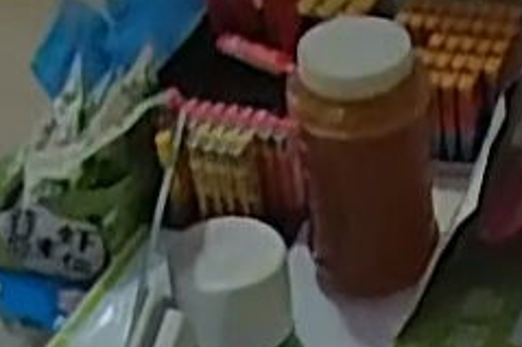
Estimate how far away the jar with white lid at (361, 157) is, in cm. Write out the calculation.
Edge pixels: (348, 15), (383, 296)
Physical size: about 18.1 cm
Size in the image = sqrt((383 - 348)^2 + (296 - 15)^2) = 283 px
Focal length: about 1360 px
Depth = focal length * physical size / size in the image = 1360 * 18.1 / 283 = 87.0 cm
